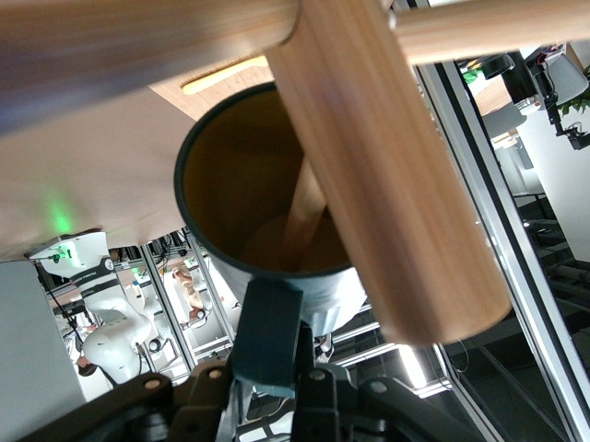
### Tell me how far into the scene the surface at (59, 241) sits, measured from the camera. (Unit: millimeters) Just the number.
1040

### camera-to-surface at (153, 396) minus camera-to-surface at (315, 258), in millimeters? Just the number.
-88

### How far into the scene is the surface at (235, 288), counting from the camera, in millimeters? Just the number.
128

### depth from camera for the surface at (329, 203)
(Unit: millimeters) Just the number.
70

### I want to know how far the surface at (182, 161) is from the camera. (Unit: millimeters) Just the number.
120

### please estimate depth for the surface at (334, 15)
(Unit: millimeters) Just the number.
61

